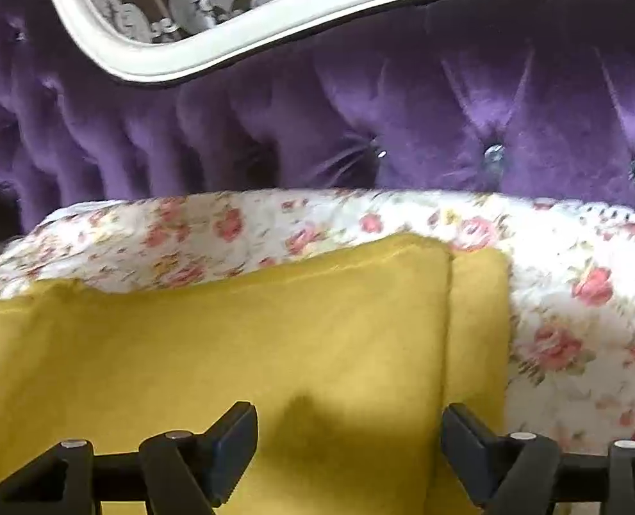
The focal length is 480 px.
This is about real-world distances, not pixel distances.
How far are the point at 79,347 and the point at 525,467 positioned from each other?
285 mm

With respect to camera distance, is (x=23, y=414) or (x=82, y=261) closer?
(x=23, y=414)

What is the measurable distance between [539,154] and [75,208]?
520 millimetres

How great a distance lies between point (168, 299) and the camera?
0.300 metres

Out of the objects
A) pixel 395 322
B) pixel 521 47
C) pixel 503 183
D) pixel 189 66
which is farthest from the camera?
pixel 189 66

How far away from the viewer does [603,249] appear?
0.734 ft

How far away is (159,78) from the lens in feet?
1.586

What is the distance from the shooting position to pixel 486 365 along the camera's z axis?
0.603 ft

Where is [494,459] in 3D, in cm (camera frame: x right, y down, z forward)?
(3.8, 4.3, 9.1)

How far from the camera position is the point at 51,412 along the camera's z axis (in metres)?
0.238

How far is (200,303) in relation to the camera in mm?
286

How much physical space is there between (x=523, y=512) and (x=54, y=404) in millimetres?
268

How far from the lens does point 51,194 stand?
0.618 meters

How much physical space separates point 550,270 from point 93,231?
0.417 m

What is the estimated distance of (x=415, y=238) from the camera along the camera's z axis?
0.261 m

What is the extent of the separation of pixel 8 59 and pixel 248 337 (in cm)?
60.3

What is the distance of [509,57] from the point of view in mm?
254

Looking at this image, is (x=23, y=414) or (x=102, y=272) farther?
(x=102, y=272)

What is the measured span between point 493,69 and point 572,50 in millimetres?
51

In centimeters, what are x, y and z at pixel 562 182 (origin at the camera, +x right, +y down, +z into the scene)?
(14.8, -4.9, 26.2)

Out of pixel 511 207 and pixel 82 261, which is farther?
pixel 82 261

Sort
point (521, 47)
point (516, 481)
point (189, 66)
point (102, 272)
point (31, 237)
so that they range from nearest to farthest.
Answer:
point (516, 481) < point (521, 47) < point (102, 272) < point (189, 66) < point (31, 237)

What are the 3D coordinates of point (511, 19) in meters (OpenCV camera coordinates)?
(0.114, -0.148, 0.248)
